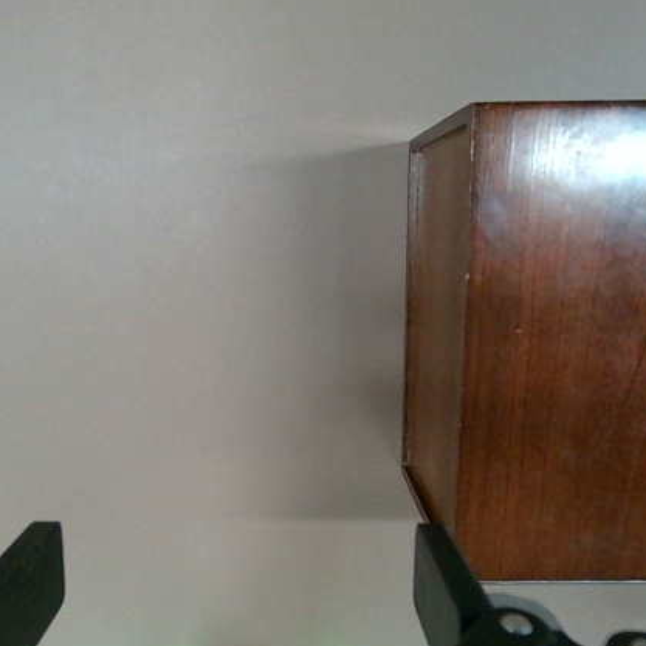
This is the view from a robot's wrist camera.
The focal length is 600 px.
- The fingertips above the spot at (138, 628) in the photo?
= yes
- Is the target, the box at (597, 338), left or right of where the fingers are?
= right
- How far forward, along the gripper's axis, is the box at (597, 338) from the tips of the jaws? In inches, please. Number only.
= 9.9
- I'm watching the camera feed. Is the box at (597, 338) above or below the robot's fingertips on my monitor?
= above
